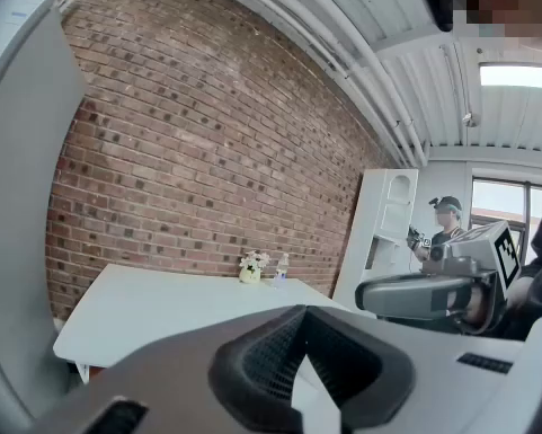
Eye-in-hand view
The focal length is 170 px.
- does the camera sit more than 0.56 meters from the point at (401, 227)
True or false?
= True
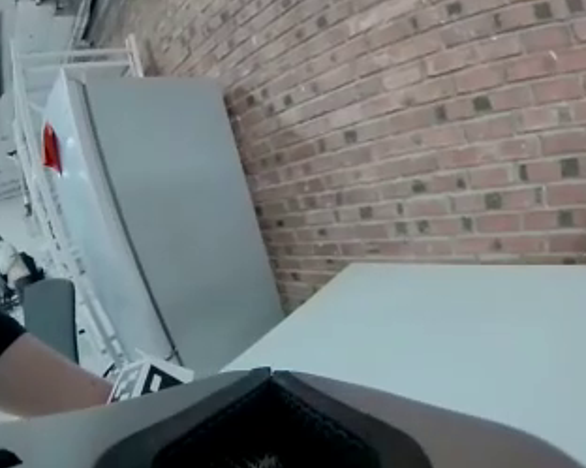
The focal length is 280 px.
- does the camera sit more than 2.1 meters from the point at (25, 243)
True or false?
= True
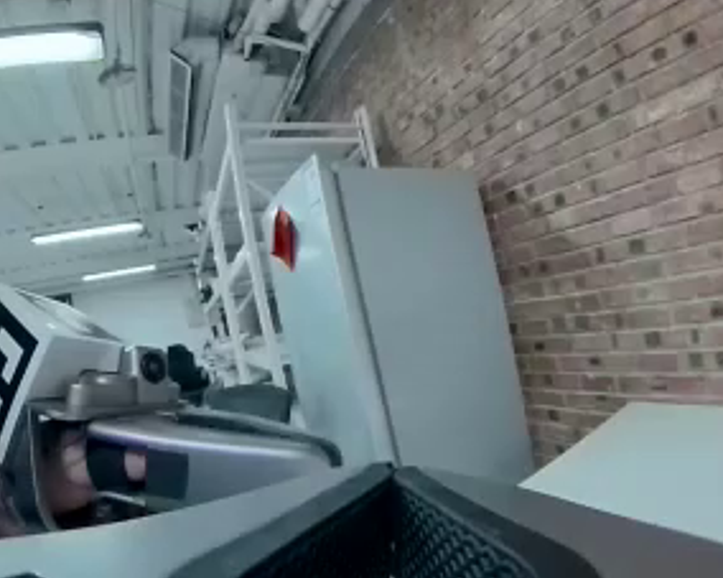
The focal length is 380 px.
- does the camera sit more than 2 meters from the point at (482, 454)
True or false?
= False
